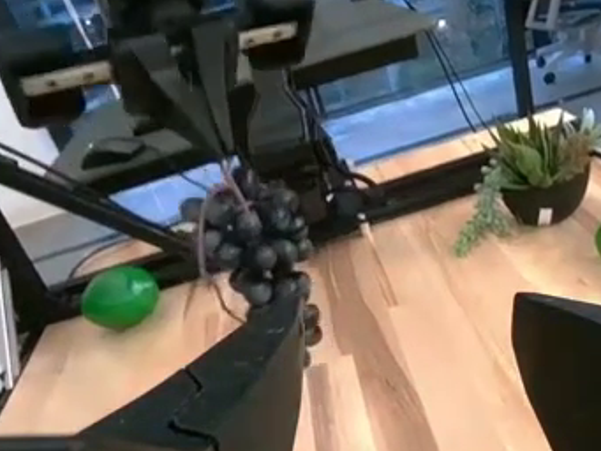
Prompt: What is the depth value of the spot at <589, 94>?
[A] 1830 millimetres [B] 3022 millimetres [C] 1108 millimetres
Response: B

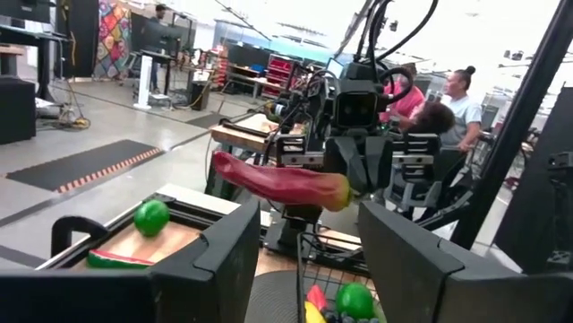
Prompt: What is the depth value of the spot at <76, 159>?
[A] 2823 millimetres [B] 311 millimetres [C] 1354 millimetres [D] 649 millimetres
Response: A

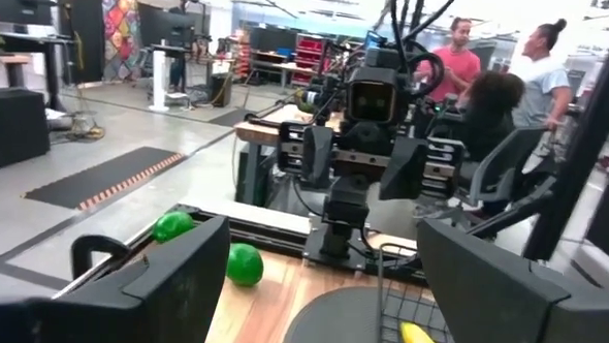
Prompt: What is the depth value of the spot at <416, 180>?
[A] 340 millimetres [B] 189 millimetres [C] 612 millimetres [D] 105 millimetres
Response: A

